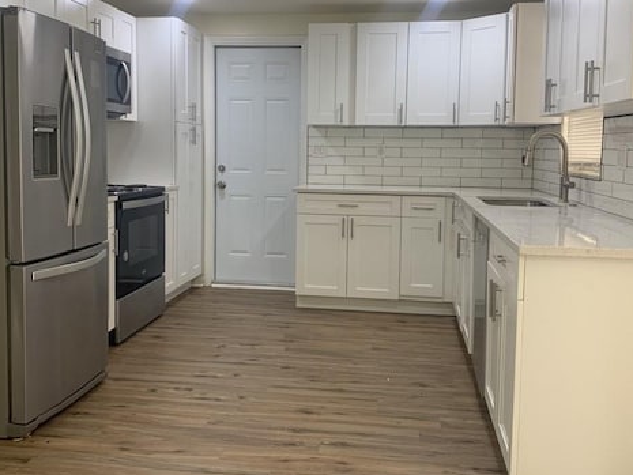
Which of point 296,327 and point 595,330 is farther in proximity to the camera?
point 296,327

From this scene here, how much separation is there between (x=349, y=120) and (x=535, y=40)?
1.49 meters

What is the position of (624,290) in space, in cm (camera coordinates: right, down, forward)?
(98, 17, 205)

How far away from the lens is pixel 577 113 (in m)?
3.23

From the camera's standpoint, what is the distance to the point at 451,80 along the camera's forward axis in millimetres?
4810

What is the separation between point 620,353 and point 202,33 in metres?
4.34

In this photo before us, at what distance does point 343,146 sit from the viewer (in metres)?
5.32

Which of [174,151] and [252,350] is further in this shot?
[174,151]

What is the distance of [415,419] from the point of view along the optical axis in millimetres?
2945

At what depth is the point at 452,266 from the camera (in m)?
4.66

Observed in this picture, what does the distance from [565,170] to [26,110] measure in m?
2.79

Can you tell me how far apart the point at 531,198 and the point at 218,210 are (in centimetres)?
271

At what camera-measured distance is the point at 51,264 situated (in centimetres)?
273

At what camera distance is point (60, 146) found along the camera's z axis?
275 cm

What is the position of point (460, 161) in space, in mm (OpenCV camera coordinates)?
(1181, -627, 5202)

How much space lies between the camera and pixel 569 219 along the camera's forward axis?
285 centimetres

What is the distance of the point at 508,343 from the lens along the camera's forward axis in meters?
2.29

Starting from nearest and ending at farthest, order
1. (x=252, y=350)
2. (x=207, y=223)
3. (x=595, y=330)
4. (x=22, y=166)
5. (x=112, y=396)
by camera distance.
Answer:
1. (x=595, y=330)
2. (x=22, y=166)
3. (x=112, y=396)
4. (x=252, y=350)
5. (x=207, y=223)

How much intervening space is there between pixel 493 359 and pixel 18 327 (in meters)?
1.94

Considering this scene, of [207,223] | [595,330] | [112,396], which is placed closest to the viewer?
[595,330]

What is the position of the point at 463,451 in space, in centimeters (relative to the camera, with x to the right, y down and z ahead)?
(60, 87, 265)

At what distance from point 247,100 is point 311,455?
362 centimetres

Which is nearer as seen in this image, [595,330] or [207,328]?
[595,330]
